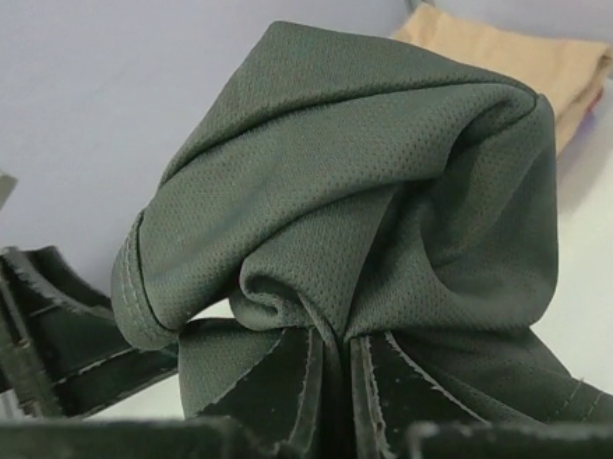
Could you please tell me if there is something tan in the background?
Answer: Yes, there is.
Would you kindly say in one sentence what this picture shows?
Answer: It shows a close-up of crumpled dark green fabric at a dark gripper, with a tan folded item and pale surfaces behind it.
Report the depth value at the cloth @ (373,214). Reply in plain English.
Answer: From the lens, the cloth @ (373,214) is about 0.119 m away.
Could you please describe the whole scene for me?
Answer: A dark green, textured piece of fabric is bunched up and appears to be held by dark gripper fingers at the bottom of the view. Behind it, a tan, folded item that looks like fabric rests on a pale surface. Another dark, ridged object is partly visible at the left edge, against a plain greyish background.
